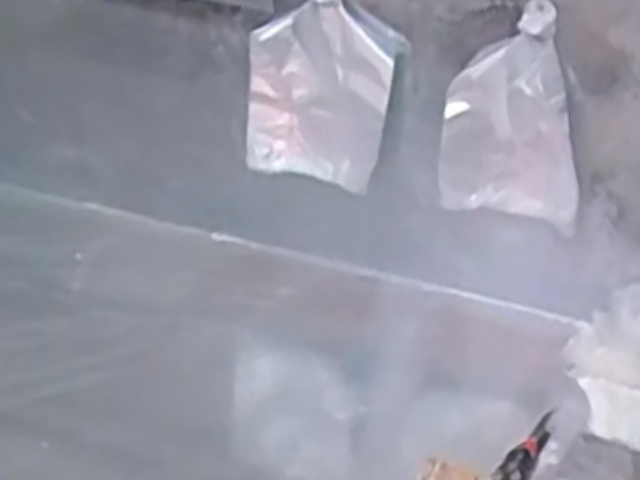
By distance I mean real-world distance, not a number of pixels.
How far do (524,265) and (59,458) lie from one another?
688 millimetres

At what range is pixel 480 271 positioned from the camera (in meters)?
1.478

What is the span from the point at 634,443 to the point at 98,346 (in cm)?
65.2

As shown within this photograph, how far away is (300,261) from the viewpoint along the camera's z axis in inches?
63.04

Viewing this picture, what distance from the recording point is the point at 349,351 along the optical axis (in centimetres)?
141.0

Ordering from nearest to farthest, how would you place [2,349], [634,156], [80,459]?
[80,459]
[2,349]
[634,156]

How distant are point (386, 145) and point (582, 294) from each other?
0.348m

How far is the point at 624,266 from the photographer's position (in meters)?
1.483

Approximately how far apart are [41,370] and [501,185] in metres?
0.636

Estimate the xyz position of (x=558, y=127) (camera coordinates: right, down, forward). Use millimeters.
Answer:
(305, -144, 1354)

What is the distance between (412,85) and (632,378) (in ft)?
1.570

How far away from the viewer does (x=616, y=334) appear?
1.369 meters

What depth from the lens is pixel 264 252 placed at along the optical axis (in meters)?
1.605

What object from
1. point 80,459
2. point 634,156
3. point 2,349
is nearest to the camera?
point 80,459

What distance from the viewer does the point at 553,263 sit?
1.459m

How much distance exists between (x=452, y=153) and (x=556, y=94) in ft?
0.565

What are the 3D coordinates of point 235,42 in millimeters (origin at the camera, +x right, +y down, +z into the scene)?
(-130, -304, 1644)

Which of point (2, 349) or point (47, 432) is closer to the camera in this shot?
point (47, 432)

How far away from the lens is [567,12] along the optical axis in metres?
1.289

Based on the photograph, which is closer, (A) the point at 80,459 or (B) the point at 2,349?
(A) the point at 80,459

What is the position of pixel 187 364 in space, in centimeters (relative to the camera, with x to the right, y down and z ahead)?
(-16.9, 15.8, 135.2)

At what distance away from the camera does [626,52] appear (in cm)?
134.5

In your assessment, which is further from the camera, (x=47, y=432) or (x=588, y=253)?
(x=588, y=253)
